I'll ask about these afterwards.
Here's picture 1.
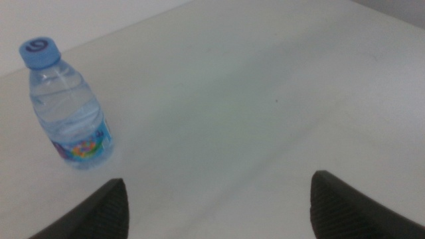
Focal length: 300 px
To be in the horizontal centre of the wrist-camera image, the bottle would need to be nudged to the right.
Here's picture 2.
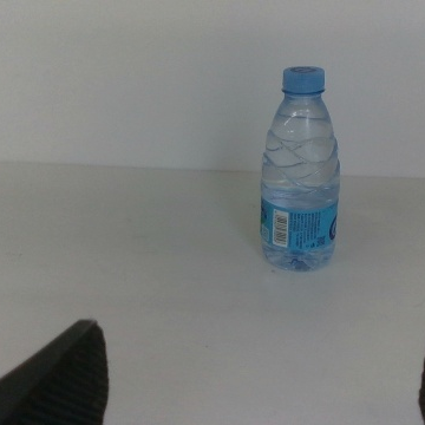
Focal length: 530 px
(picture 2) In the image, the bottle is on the right.
